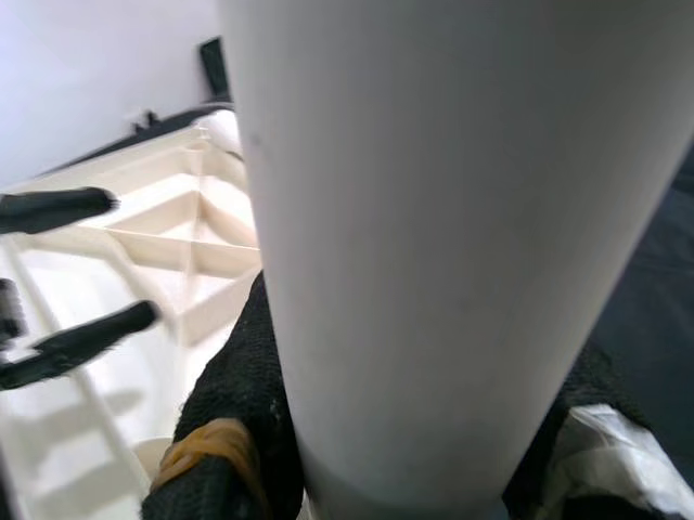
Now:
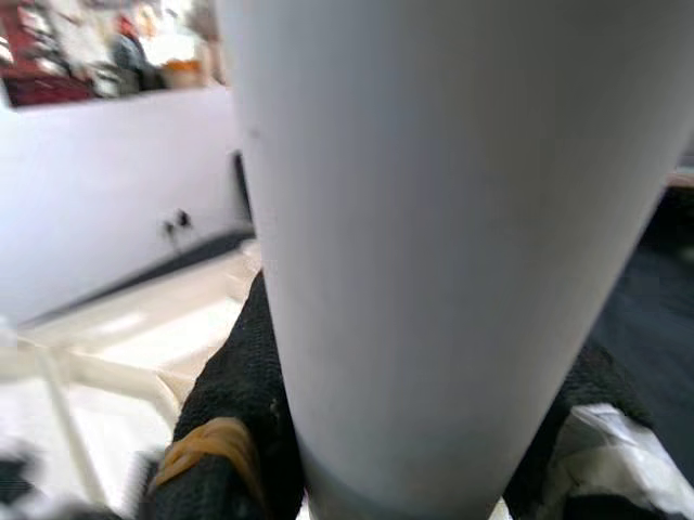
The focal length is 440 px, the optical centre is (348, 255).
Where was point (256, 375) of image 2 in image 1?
on the gripper
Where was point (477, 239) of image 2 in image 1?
out of view
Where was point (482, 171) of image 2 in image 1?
out of view
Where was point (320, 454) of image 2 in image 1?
on the gripper
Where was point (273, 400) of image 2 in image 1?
on the gripper
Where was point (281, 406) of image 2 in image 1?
on the gripper
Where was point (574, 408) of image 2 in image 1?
on the gripper
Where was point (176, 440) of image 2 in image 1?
on the gripper
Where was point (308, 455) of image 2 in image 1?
on the gripper
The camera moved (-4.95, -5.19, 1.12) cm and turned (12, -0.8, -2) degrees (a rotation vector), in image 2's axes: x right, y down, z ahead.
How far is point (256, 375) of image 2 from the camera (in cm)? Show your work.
Same point in image 1: it moves with the camera, so can't triangulate
Estimated depth ≈ 6.2 cm
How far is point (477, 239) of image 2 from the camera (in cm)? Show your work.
Same point in image 1: out of view, so can't triangulate
Estimated depth ≈ 4.5 cm
